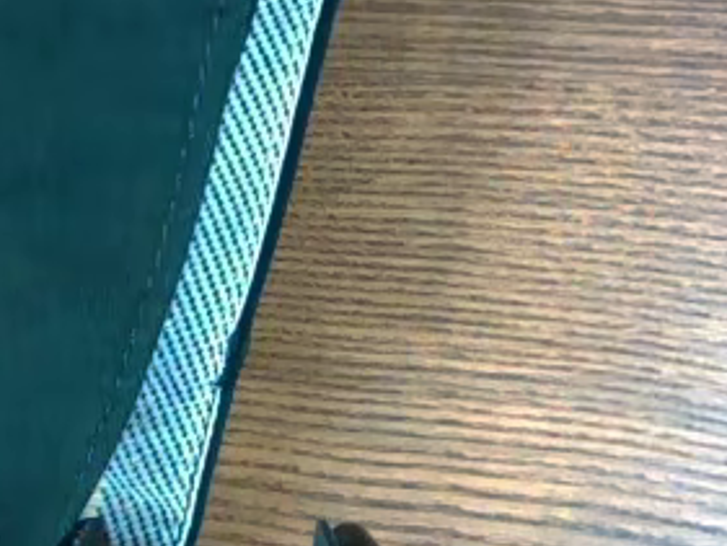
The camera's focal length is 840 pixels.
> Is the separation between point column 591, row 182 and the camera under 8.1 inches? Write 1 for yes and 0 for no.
1
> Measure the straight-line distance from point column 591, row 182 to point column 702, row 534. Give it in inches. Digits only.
2.3
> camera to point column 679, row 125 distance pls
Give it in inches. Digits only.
5.4
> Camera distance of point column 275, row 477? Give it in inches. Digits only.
5.6
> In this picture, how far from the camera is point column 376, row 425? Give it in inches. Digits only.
5.6
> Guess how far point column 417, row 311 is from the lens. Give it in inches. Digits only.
5.5
